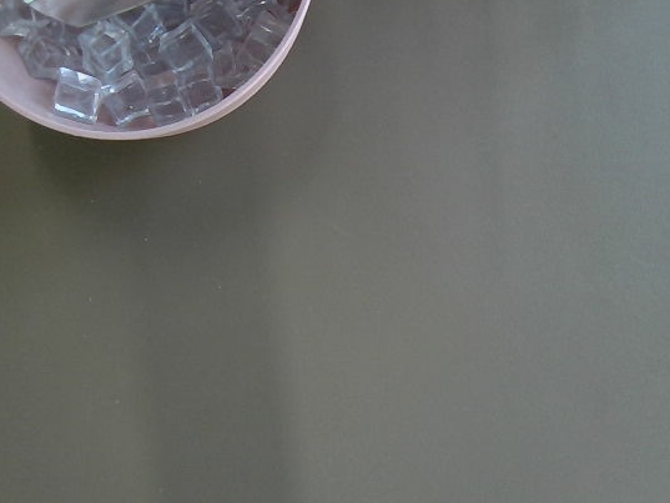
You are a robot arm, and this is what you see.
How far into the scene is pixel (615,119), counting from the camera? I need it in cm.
36.1

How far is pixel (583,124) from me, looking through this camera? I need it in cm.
36.2

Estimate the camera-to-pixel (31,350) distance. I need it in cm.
37.4

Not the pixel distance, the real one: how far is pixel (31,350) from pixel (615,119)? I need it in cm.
40.1

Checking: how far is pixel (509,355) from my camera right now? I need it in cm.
36.8

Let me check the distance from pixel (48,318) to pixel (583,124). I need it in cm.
36.3

